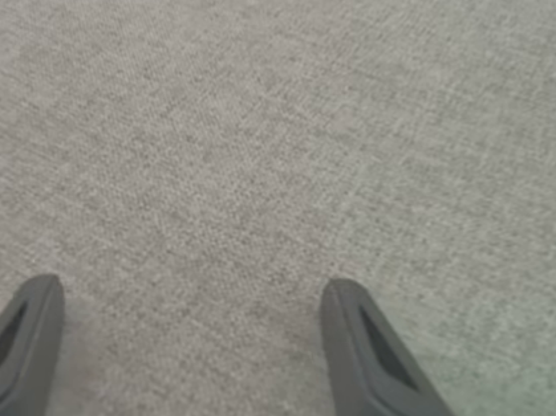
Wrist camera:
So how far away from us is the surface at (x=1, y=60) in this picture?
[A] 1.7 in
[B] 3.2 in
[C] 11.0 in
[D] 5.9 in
D
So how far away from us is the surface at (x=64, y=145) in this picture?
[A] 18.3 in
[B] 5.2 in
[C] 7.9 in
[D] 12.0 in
B
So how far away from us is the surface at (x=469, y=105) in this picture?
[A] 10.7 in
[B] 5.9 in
B
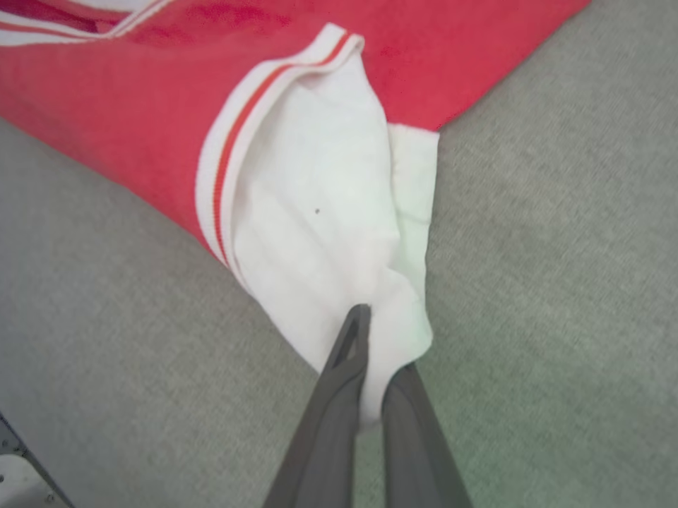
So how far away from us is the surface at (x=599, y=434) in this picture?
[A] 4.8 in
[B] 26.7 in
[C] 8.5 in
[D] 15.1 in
A
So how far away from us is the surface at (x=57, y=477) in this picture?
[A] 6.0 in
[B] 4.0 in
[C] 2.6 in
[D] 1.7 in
A
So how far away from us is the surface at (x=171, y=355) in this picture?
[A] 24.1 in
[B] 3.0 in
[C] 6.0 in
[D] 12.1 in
C
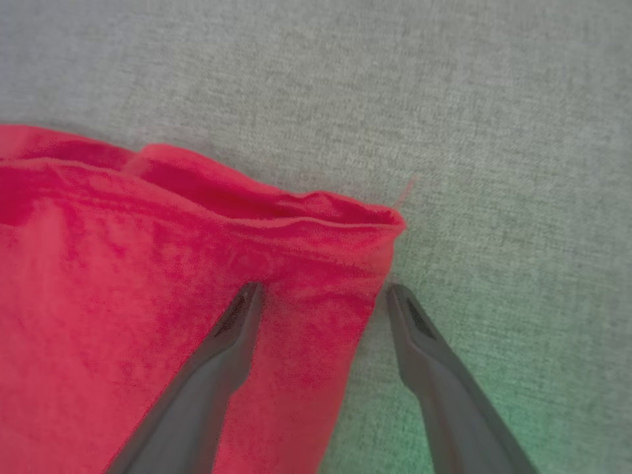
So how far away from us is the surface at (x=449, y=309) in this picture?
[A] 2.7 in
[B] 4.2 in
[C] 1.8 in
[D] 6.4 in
B
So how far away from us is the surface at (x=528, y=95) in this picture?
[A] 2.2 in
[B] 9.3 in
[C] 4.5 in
C
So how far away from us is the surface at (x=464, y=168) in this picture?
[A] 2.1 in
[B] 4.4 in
B
